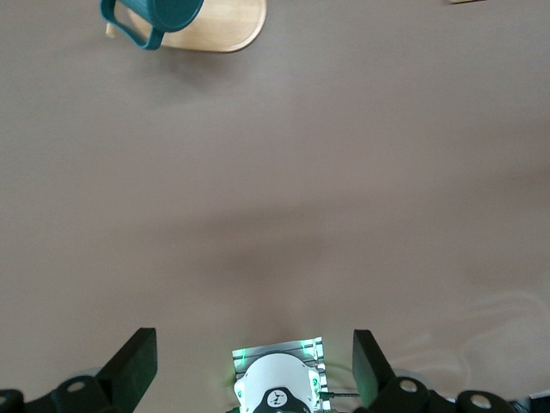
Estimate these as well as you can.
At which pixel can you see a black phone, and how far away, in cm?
no black phone in this image
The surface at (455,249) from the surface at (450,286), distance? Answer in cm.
8.5 centimeters
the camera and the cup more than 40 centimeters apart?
no
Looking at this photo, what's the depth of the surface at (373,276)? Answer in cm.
69.3 centimeters
